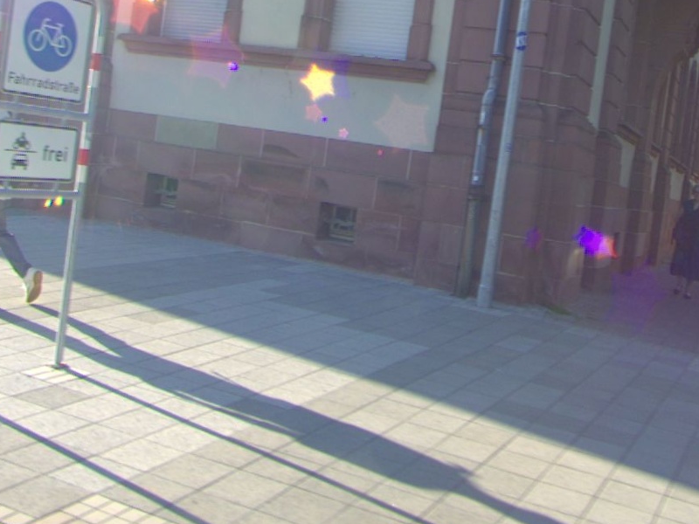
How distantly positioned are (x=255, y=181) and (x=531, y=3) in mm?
4098

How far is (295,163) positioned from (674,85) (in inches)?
445

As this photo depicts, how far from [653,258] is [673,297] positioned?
580 centimetres

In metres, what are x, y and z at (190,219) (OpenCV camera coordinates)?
(-2.02, -0.54, 11.28)

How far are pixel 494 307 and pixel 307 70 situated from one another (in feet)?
12.2

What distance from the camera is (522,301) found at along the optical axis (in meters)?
9.16

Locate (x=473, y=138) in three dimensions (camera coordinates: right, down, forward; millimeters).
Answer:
(1363, -1300, 9284)

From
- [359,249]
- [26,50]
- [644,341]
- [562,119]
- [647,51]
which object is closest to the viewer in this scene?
[26,50]

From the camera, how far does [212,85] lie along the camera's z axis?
437 inches

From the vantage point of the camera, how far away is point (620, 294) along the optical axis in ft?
39.6

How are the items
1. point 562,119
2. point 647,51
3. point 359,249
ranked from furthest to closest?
point 647,51, point 359,249, point 562,119

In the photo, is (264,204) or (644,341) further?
(264,204)

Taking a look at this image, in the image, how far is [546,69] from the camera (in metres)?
9.10

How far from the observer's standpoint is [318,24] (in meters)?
10.4

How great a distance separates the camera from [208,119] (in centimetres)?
1116

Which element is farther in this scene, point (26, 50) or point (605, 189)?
point (605, 189)

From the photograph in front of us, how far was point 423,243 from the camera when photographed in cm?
961

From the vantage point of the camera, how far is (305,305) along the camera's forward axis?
799 centimetres

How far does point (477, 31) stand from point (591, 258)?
380cm

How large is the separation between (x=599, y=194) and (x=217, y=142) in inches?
203

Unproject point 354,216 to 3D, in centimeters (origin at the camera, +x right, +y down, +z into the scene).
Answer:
(7, -55, 1066)

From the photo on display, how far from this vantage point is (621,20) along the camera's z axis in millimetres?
11427
